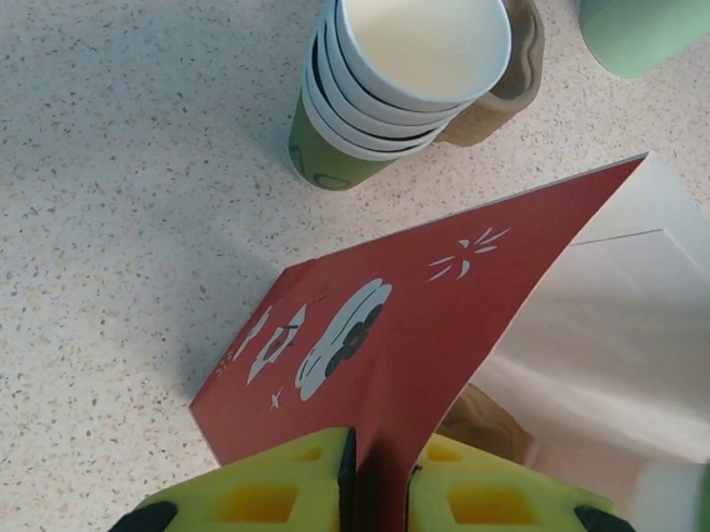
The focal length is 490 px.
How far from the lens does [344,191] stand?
383mm

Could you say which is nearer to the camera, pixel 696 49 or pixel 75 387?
pixel 75 387

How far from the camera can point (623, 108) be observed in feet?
1.649

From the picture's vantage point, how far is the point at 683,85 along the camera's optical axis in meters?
0.542

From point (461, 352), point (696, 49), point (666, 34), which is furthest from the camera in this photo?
point (696, 49)

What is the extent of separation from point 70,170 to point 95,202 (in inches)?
1.03

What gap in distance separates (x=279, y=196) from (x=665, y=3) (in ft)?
1.259

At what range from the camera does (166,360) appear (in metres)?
0.320

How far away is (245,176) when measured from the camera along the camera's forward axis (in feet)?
1.177

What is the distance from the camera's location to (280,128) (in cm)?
37.4

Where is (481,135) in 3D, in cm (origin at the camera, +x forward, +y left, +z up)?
(35.8, -9.4, 9.6)

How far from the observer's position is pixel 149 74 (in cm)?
34.9

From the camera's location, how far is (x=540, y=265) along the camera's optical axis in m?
0.091

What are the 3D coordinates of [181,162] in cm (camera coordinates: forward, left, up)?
(34.5, 12.1, 7.2)

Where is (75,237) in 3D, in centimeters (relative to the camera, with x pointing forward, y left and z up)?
(31.6, 18.0, 1.8)

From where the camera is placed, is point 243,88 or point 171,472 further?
point 243,88

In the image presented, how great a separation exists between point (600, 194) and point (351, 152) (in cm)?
19.6

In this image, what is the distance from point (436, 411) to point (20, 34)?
383 mm

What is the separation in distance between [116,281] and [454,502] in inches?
11.96

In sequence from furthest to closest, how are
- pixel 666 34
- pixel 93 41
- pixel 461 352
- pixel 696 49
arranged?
pixel 696 49, pixel 666 34, pixel 93 41, pixel 461 352

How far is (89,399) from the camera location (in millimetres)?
302

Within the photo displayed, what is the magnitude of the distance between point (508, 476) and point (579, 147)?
0.473 metres
